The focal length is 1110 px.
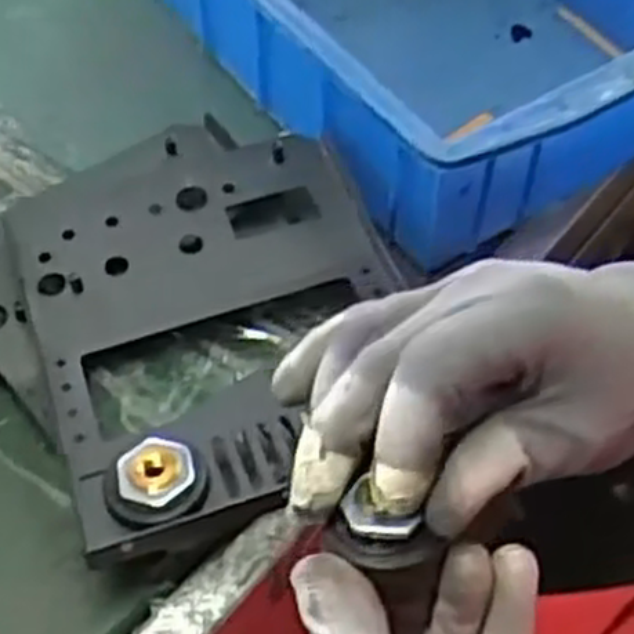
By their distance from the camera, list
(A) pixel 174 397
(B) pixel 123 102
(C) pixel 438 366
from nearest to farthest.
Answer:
(C) pixel 438 366 → (A) pixel 174 397 → (B) pixel 123 102

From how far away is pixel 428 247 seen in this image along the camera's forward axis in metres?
0.496

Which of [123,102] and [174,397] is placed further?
[123,102]

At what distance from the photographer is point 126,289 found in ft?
1.551

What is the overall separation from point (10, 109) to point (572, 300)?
1.139 ft

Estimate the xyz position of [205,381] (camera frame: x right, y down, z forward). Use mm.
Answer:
(-47, 27, 469)

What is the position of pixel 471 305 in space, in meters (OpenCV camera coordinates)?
(0.045, -0.003, 0.327)

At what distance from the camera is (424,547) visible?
0.328 meters

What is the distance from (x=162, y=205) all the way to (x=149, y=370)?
7.9cm

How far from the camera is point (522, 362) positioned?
1.070 feet

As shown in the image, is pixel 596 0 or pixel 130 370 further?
pixel 596 0

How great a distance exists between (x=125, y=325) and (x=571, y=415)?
199 millimetres

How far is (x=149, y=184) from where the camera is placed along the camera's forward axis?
505 mm

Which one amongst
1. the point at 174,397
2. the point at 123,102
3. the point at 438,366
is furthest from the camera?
the point at 123,102

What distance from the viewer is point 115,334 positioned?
18.01 inches

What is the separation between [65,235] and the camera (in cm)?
49.2

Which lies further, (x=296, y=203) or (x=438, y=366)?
(x=296, y=203)

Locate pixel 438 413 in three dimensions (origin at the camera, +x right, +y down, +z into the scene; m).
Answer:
(0.034, 0.027, 0.316)

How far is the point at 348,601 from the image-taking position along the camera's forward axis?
0.324 m

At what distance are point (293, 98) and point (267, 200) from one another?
52 mm

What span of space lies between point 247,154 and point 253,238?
1.81 inches

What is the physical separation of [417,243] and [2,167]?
0.685 feet

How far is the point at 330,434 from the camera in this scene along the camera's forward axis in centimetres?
32.7
